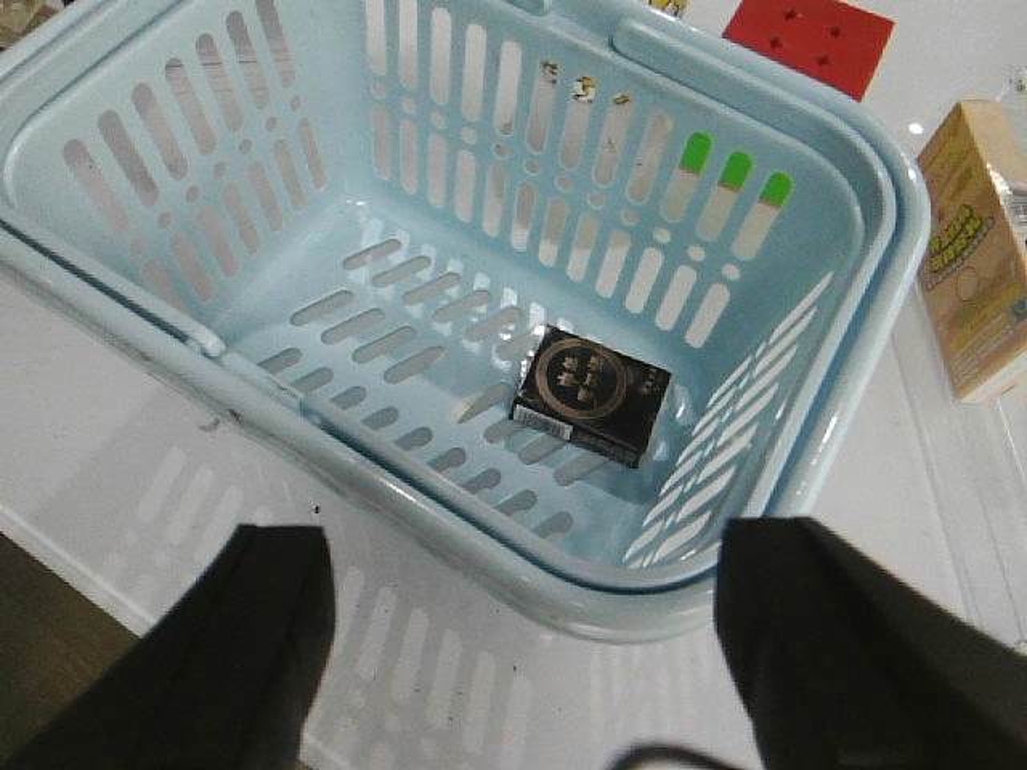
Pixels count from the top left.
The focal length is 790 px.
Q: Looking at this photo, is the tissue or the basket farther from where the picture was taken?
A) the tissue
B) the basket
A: A
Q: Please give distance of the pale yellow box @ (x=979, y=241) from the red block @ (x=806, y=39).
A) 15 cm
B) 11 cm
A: A
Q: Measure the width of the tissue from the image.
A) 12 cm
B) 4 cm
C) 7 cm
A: C
